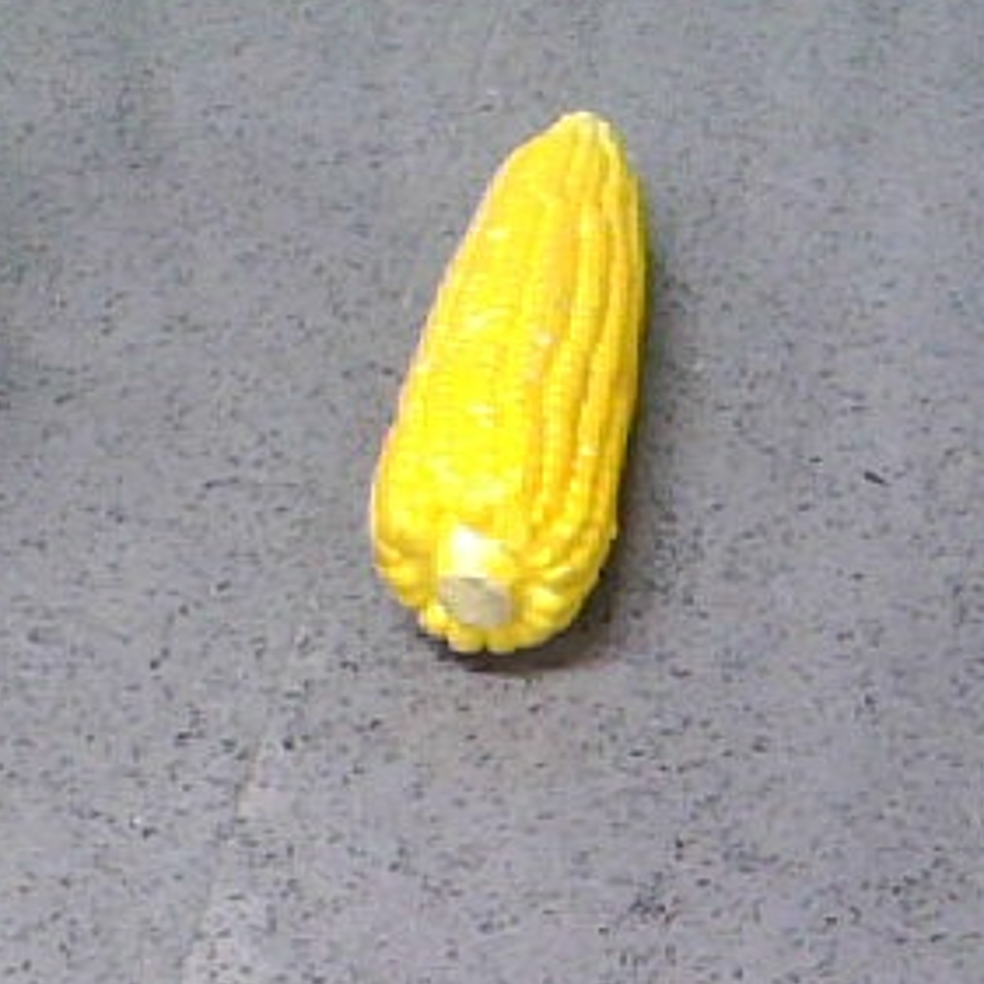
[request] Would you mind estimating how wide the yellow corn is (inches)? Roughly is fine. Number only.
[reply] 2
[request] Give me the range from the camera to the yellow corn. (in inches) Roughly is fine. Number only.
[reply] 14
